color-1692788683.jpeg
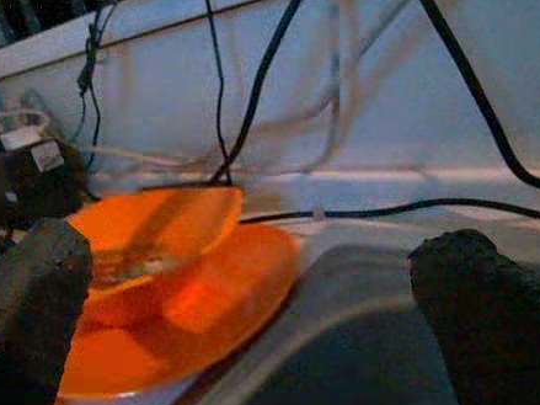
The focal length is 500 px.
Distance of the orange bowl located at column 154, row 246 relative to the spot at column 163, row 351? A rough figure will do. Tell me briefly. Around 129 millimetres, point to point.
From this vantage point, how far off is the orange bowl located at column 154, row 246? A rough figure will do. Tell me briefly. I'd say 432 millimetres.
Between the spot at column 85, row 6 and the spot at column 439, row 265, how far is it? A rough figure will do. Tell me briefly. approx 589 millimetres
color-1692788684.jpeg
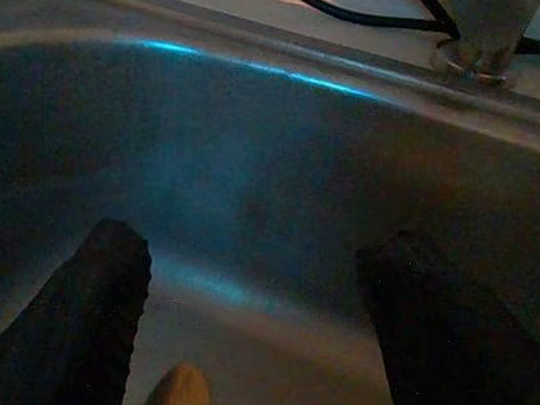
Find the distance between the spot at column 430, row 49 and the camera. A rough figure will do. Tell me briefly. I'd say 291 millimetres.
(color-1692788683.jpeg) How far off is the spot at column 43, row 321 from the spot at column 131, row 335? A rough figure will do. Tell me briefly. Close to 291 millimetres.
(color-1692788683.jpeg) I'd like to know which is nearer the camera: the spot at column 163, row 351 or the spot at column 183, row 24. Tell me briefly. It's the spot at column 163, row 351.
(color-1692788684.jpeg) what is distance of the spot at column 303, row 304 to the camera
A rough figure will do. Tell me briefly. It's roughly 331 millimetres from the lens.
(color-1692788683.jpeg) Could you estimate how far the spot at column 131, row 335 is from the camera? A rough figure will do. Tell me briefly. 347 millimetres or so.
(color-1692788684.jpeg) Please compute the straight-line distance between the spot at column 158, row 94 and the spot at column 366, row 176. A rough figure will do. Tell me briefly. They're about 123 millimetres apart.
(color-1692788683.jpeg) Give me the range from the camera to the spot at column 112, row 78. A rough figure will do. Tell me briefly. Roughly 564 millimetres.
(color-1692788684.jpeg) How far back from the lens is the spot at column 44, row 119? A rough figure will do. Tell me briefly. I'd estimate 255 millimetres.
